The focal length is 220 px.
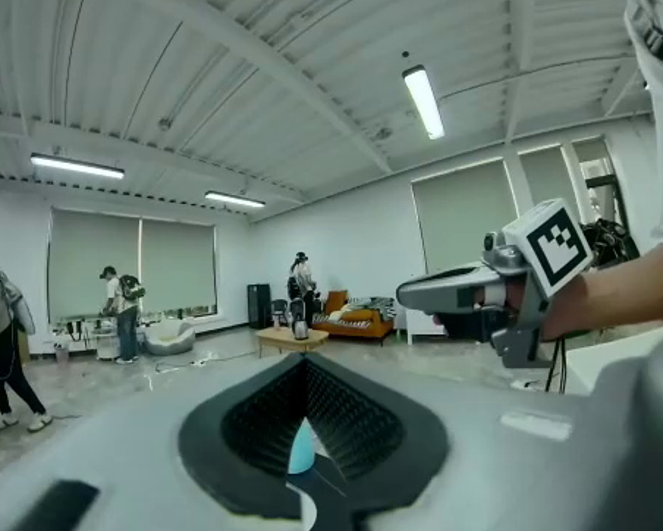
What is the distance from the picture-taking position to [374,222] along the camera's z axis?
160.02 inches

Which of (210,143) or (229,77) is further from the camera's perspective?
(210,143)

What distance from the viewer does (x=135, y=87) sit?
1.145m

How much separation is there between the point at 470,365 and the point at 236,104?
378.2 cm

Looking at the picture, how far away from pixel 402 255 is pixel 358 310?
48.02 inches

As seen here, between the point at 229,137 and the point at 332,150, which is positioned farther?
the point at 332,150

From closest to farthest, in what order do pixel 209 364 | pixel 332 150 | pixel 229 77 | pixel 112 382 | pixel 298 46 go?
1. pixel 298 46
2. pixel 229 77
3. pixel 112 382
4. pixel 209 364
5. pixel 332 150

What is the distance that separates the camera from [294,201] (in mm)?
4373

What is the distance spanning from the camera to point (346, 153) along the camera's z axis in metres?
3.221

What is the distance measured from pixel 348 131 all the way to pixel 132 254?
4.436 m

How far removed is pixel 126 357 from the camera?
7.788ft

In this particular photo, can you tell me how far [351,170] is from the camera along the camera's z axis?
12.718ft

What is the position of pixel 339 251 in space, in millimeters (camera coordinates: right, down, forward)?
(164, -274, 4391)

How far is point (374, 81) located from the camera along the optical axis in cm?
178.7

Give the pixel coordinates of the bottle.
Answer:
[302,448]

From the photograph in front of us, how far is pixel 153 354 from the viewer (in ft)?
9.415

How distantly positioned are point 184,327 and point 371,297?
356.7 cm

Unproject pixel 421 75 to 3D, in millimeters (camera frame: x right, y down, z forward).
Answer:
(783, -1488, 1392)
